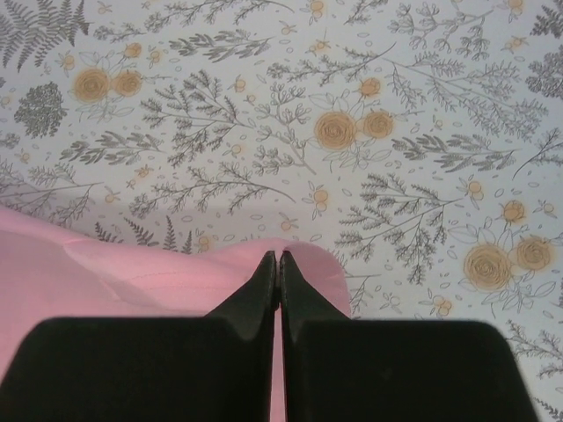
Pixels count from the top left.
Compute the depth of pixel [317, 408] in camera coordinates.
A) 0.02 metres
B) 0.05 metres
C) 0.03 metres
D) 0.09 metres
C
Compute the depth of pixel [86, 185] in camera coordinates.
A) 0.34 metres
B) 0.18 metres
A
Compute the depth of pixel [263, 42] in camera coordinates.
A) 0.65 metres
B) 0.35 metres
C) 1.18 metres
B
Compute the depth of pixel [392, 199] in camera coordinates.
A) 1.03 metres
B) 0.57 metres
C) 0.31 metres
C
